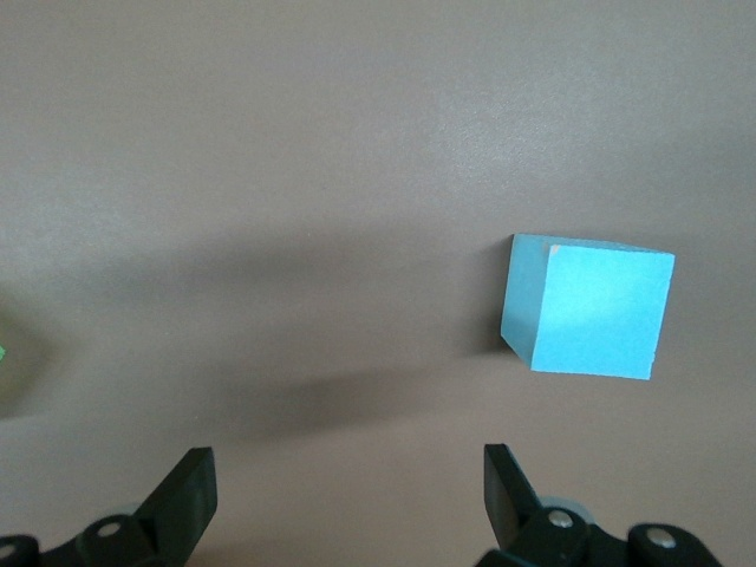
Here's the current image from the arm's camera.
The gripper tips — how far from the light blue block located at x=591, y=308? Approximately 0.128 metres.
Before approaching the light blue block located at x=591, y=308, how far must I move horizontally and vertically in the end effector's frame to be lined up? Right by 0.109 metres, up by 0.043 metres.
